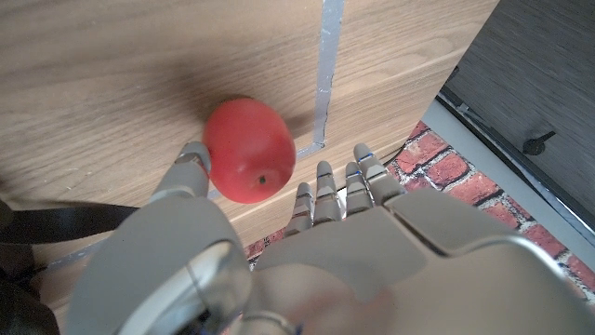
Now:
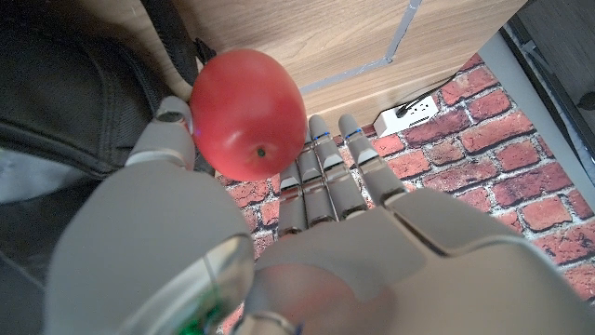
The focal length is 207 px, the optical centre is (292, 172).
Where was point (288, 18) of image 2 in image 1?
[133, 120]
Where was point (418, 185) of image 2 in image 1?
hidden
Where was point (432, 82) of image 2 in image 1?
[383, 155]
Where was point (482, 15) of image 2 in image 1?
[410, 91]
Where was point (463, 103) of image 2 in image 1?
[421, 170]
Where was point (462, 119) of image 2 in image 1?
[425, 186]
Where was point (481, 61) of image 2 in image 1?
[426, 128]
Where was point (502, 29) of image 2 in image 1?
[437, 97]
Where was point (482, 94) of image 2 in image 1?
[436, 159]
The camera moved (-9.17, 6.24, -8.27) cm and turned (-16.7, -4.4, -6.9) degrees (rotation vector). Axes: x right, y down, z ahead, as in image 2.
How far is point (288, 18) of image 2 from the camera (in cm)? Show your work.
Same point in image 1: (133, 120)
Lens distortion: small, but non-square pixels can throw off triangulation
Depth ≈ 22.2 cm
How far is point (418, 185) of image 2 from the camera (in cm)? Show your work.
Same point in image 1: hidden, so can't triangulate
Depth ≈ 53.4 cm
